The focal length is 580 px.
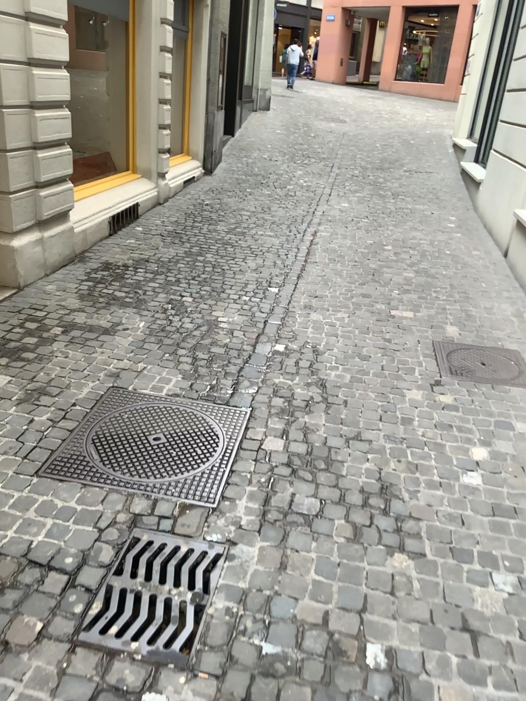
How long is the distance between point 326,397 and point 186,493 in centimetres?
113

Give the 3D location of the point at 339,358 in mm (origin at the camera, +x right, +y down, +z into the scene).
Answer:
(506, 103, 3783)

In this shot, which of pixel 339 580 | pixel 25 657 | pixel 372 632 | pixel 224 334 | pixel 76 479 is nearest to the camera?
pixel 25 657

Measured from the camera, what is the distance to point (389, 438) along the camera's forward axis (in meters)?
2.99

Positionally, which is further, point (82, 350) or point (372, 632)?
point (82, 350)

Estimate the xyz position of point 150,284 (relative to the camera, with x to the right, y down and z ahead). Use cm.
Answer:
(-89, -47, 466)

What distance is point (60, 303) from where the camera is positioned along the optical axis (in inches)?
166

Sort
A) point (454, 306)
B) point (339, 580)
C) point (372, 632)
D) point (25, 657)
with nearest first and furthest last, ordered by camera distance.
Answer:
point (25, 657)
point (372, 632)
point (339, 580)
point (454, 306)

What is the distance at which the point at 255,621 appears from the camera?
75.9 inches

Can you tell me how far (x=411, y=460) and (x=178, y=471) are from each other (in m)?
1.12

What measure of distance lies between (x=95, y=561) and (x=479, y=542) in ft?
4.90

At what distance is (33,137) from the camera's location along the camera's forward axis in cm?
427

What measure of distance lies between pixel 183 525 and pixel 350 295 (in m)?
2.91

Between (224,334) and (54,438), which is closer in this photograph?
(54,438)

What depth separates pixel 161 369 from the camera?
3484mm

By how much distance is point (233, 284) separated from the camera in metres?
4.82

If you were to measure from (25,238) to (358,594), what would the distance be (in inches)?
139

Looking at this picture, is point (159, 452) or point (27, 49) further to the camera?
point (27, 49)

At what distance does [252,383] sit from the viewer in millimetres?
3432

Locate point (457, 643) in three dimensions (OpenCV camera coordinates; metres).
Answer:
(0.64, 0.98, 1.90)

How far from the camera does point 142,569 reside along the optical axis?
2121mm

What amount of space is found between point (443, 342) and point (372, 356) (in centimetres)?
62

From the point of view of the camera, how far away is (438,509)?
2.51 m
